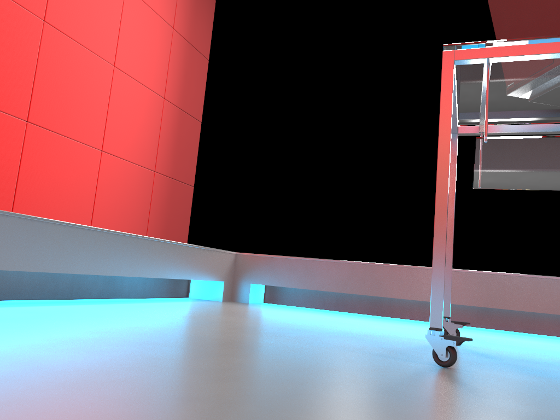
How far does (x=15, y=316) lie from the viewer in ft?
3.76

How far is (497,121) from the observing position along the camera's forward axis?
4.91 feet

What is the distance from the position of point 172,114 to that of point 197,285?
139 cm

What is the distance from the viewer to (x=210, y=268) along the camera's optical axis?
7.48ft

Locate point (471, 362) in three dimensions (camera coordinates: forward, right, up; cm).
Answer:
(107, 42, -34)

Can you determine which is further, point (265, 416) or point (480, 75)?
point (480, 75)

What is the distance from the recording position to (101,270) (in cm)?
160

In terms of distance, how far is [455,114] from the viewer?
4.53 ft

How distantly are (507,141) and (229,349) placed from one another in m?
0.72

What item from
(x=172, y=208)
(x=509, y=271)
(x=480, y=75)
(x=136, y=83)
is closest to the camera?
(x=480, y=75)

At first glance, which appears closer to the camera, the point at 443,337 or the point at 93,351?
the point at 93,351

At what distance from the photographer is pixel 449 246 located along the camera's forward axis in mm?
1498

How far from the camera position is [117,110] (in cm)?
282

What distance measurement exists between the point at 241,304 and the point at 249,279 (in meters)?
0.16

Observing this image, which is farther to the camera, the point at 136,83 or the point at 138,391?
the point at 136,83

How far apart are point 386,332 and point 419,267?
66 cm

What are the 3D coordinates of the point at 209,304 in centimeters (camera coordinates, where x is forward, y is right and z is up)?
(214, -31, -42)

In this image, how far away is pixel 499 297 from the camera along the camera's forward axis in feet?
6.75

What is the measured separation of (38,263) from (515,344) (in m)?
1.51

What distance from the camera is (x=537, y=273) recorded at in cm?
273

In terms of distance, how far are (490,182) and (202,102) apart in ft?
8.82

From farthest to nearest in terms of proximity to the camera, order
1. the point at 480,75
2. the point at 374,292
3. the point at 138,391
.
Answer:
the point at 374,292, the point at 480,75, the point at 138,391

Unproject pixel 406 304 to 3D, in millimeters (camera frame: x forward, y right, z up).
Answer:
(2378, 618, -463)
